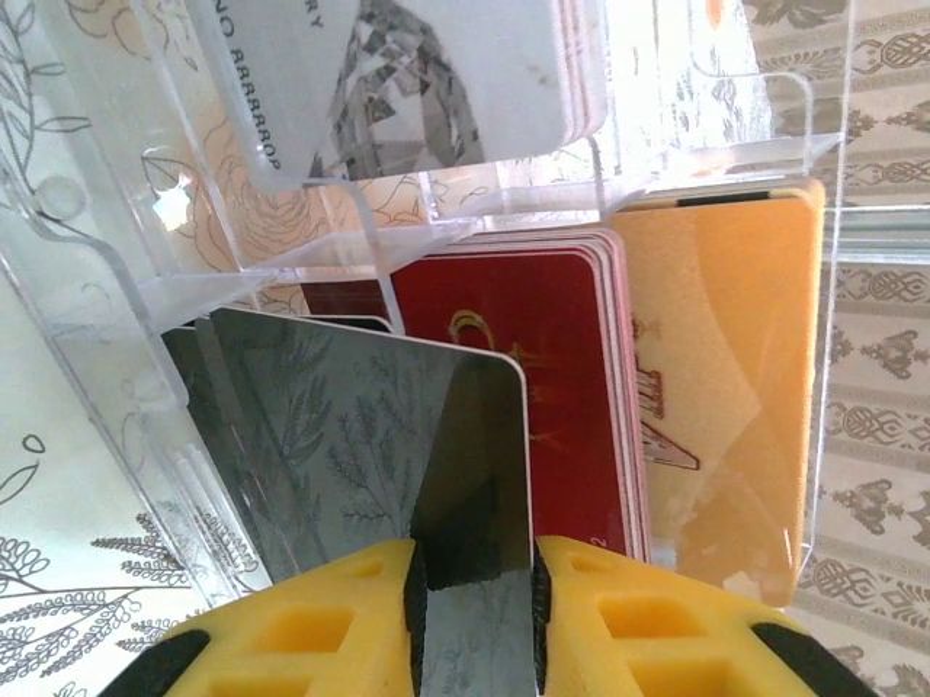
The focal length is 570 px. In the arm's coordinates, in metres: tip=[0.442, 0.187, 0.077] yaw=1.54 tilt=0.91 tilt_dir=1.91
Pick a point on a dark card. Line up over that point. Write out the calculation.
Dark card: at (365, 437)
Going straight down, the gripper lands at: (476, 564)
Gap right in the image ≈ -0.010 m
Gap up in the image ≈ 0.022 m
Image right, in the arm's axes = (cos(yaw), sin(yaw)) = (cos(1.54), sin(1.54)) = (0.031, 1.000)
Image up, in the arm's axes = (-sin(yaw), cos(yaw)) = (-1.000, 0.031)
Move = gap right × image right + gap up × image up = -0.010 × (0.031, 1.000) + 0.022 × (-1.000, 0.031) = (-0.022, -0.009) m
New position = tip + move = (0.442, 0.187) + (-0.022, -0.009) = (0.420, 0.178) m
Distance to move = √((-0.022)² + (-0.009)²) = 0.024 m
Lined up already (within 0.02 m)? 0.024 ≥ 0.02, so no
